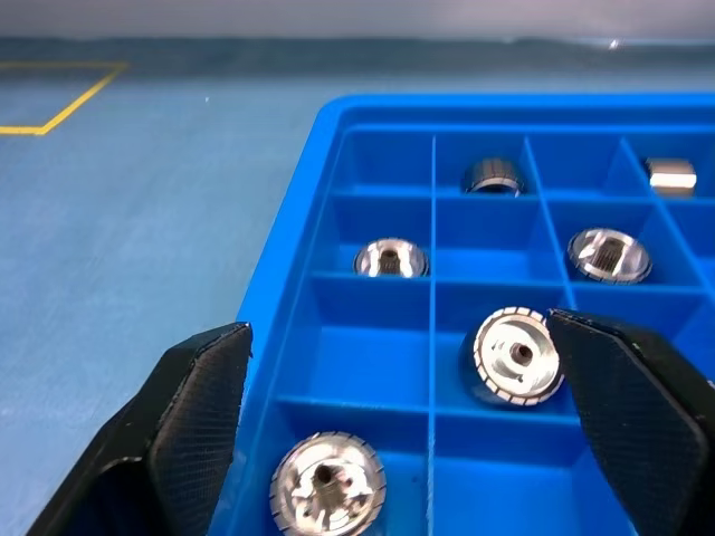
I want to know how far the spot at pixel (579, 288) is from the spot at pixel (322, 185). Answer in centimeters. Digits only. 12.5
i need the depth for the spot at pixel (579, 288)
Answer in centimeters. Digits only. 18.7
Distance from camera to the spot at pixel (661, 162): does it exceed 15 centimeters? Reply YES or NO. YES
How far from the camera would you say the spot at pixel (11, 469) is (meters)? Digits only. 0.191
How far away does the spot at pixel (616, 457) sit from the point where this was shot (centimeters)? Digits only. 7.6
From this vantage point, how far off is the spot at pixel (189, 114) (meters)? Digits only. 0.400
